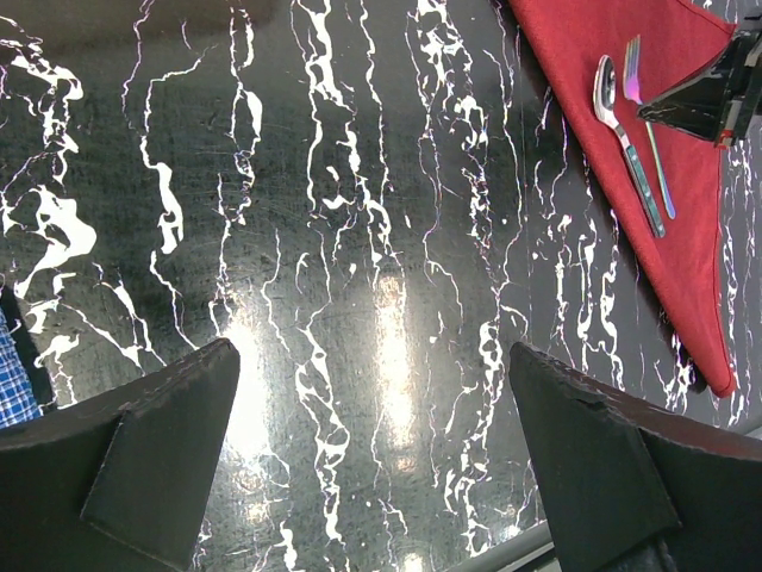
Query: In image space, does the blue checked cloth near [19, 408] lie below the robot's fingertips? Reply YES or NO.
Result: YES
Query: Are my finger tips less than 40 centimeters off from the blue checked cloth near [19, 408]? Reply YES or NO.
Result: YES
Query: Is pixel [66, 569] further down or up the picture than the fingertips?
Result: down
